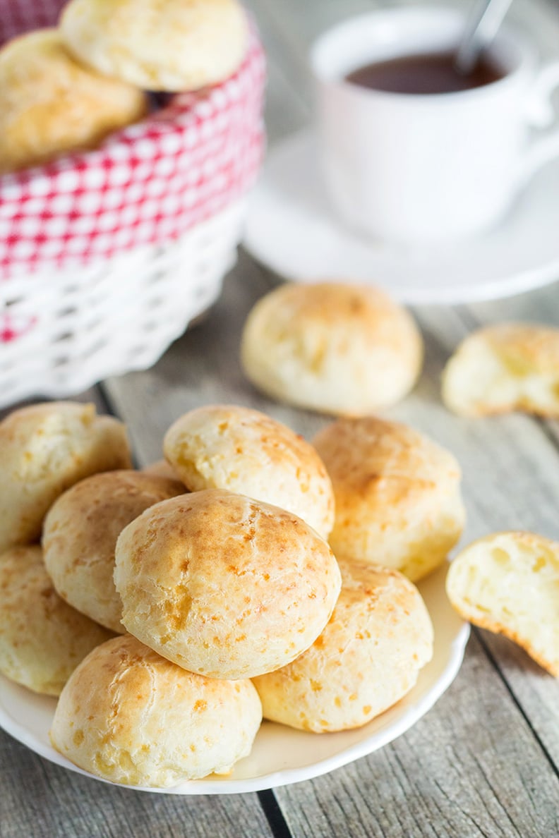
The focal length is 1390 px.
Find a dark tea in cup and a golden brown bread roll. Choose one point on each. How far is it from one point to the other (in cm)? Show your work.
Dark tea in cup: at (424, 74), depth ≈ 53.9 cm
Golden brown bread roll: at (224, 583), depth ≈ 32.1 cm
Difference in the image plane ≈ 18.5 cm
Depth difference = 53.9 - 32.1 = 21.8 cm
Total distance = sqrt(difference in the image plane^2 + depth difference^2) = sqrt(18.5^2 + 21.8^2) = 28.6 cm
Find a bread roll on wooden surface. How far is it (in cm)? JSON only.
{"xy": [331, 348], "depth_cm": 47.1}
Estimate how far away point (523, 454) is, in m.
0.466
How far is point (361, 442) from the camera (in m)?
0.397
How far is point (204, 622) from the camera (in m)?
0.319
